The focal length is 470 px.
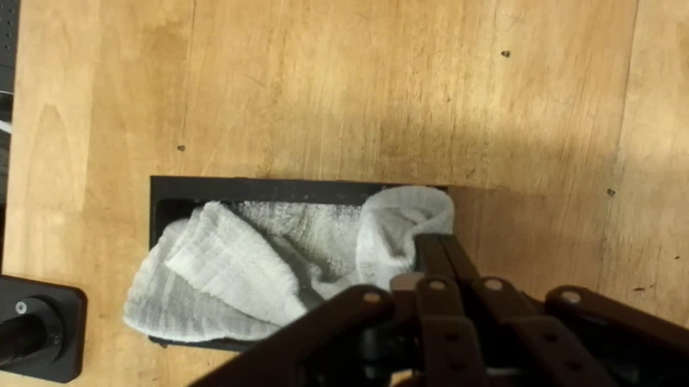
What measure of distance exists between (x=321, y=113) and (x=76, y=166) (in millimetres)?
202

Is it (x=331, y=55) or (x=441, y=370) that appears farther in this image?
(x=331, y=55)

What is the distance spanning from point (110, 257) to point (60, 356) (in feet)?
0.29

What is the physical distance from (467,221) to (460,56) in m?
0.11

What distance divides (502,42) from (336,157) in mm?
136

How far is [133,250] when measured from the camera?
1.198 ft

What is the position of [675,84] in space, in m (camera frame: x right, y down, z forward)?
(0.209, -0.069, 0.292)

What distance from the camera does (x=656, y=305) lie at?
296 millimetres

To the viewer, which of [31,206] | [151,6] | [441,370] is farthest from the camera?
[31,206]

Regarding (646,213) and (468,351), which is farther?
(646,213)

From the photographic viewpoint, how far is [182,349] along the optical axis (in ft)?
1.18

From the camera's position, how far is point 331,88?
1.094ft

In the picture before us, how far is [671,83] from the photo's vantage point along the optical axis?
29.2 centimetres

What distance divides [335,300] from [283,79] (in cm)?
25.0

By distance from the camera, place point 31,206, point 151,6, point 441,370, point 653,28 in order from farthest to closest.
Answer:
1. point 31,206
2. point 151,6
3. point 653,28
4. point 441,370

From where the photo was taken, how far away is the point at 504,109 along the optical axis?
12.27 inches

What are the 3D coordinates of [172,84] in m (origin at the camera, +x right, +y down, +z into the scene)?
(-0.130, -0.082, 0.356)

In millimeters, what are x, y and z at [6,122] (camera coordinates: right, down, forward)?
(-952, -199, 1339)

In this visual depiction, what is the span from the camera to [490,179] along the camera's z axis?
31.4 centimetres

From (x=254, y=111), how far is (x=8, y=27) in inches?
38.00

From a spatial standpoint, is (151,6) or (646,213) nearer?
(646,213)

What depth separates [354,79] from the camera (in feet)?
1.08

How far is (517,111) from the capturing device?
310 millimetres
